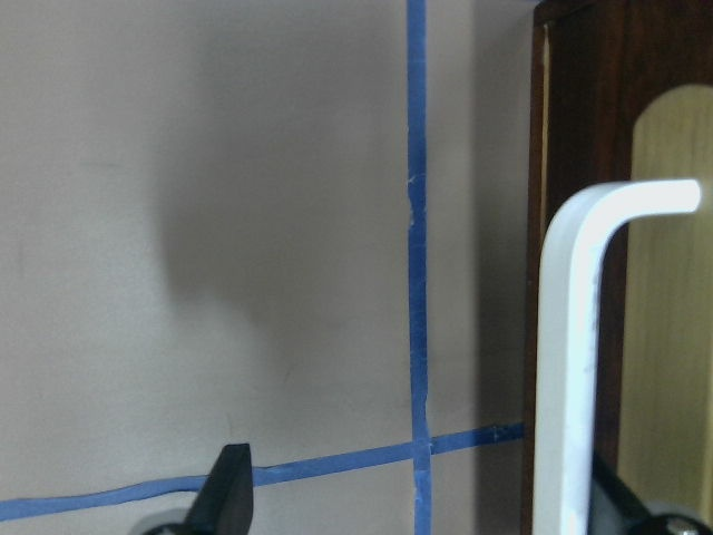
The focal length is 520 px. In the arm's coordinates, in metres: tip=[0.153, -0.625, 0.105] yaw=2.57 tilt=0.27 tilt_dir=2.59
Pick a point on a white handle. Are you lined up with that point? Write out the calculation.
White handle: at (568, 358)
Where the gripper would land: (329, 360)
Error right in the picture ≈ 0.041 m
Error up in the picture ≈ 0.034 m
Picture right, in the arm's axes = (cos(yaw), sin(yaw)) = (cos(2.57), sin(2.57)) = (-0.841, 0.541)
Picture up, in the arm's axes = (-sin(yaw), cos(yaw)) = (-0.541, -0.841)
Move = error right × picture right + error up × picture up = 0.041 × (-0.841, 0.541) + 0.034 × (-0.541, -0.841) = (-0.053, -0.006) m
New position = tip + move = (0.153, -0.625) + (-0.053, -0.006) = (0.100, -0.631) m
Length of the move = √((-0.053)² + (-0.006)²) = 0.053 m
Lined up (within 0.02 m)? 0.053 ≥ 0.02, so no
